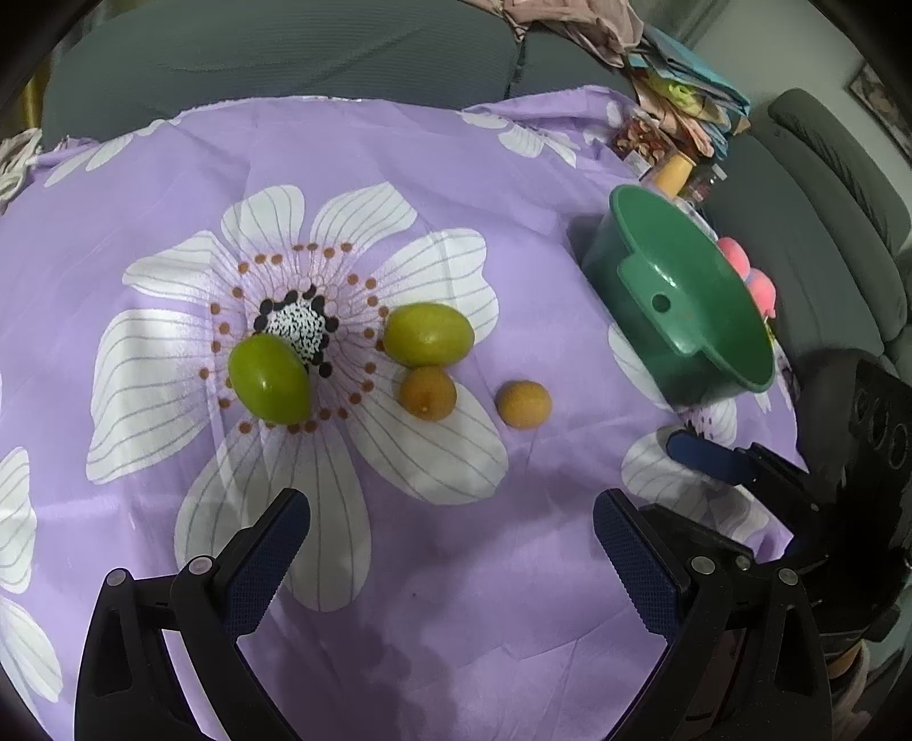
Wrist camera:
- Working rightmost-first in the camera view, which should be grasped before the other, the green fruit near x=271, y=382 or the brown fruit near x=426, y=392?
= the brown fruit
- If the picture were gradually cropped from its left side, which of the green fruit near x=271, y=382 or the yellow-green fruit near x=422, y=333 would survive longer?
= the yellow-green fruit
